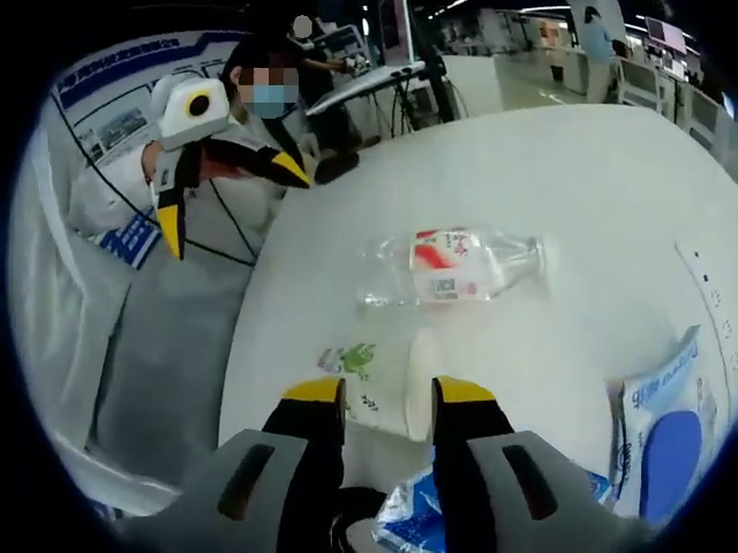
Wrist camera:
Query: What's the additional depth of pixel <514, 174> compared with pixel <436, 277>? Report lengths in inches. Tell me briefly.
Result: Along the optical axis, pixel <514, 174> is offset behind pixel <436, 277> by 4.2 inches.
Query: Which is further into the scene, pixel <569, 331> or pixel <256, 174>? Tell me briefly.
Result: Comparing pixel <256, 174> and pixel <569, 331>, the more distant object is pixel <256, 174>.
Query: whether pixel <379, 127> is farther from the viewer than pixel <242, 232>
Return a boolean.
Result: true
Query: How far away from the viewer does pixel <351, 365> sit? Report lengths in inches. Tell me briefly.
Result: The distance from the camera to pixel <351, 365> is 5.4 inches.
